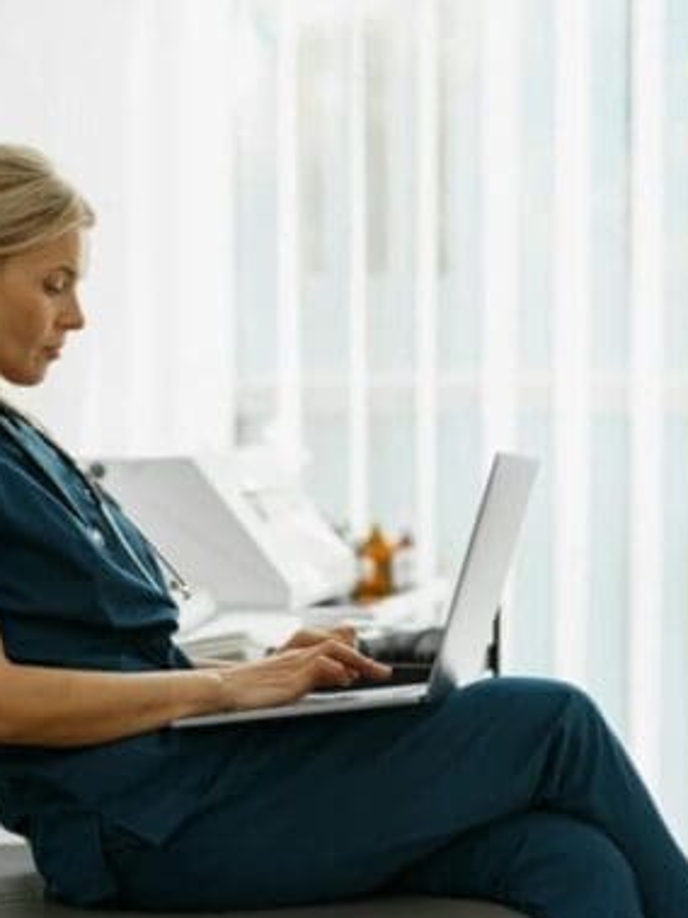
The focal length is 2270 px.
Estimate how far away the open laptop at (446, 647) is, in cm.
240.0
